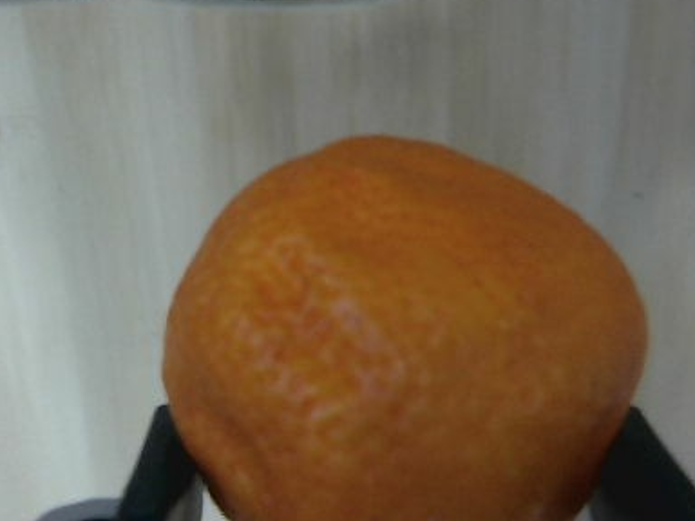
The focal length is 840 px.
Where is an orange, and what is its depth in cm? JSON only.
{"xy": [406, 341], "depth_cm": 13.0}
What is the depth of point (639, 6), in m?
0.185
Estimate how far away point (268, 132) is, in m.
0.201
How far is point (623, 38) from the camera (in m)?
0.188
